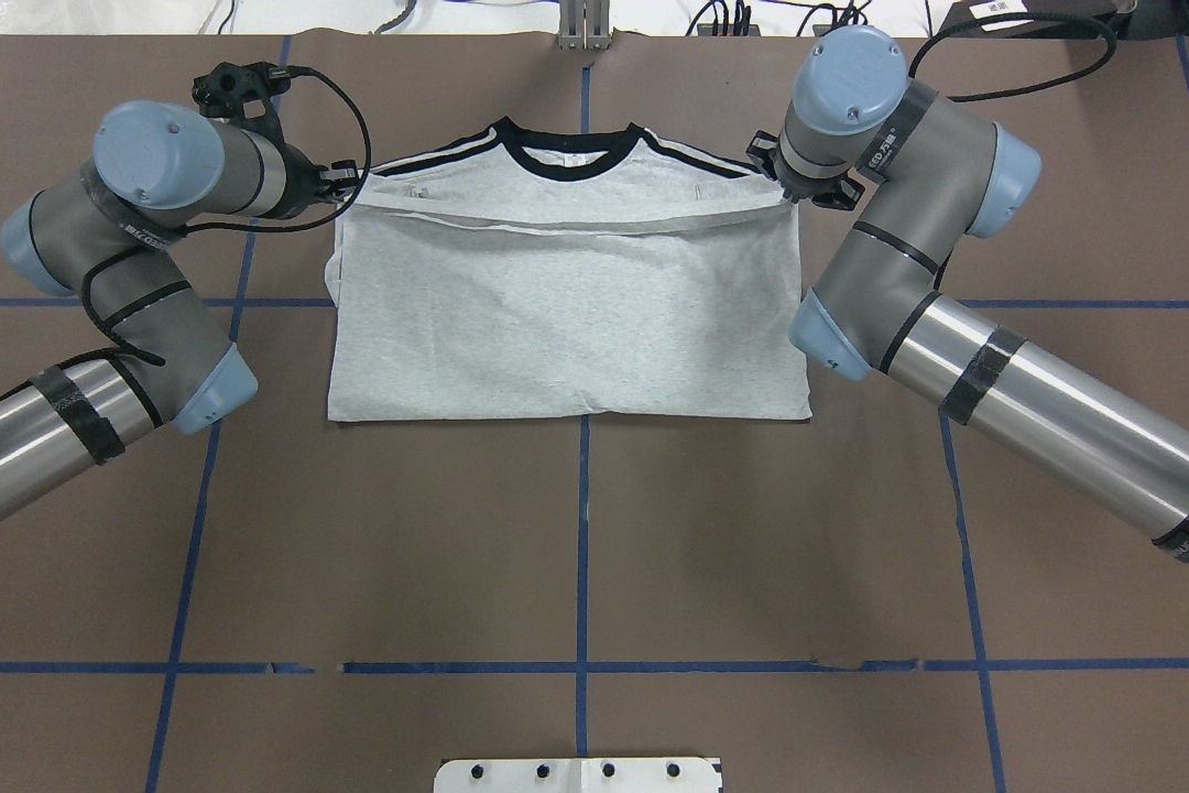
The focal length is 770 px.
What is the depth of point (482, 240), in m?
0.921
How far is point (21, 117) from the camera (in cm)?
98.2
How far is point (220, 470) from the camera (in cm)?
82.2
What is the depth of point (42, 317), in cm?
88.9
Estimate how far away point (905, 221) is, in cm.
58.7
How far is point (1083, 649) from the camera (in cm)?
76.9
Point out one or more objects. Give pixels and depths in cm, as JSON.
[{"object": "aluminium frame post", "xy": [585, 24], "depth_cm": 99.1}]
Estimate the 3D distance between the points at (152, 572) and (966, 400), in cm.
78.2
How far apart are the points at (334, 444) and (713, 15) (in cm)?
84.6
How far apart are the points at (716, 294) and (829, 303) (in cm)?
28.7
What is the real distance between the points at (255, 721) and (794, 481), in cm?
58.7
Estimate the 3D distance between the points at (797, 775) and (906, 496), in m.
0.304
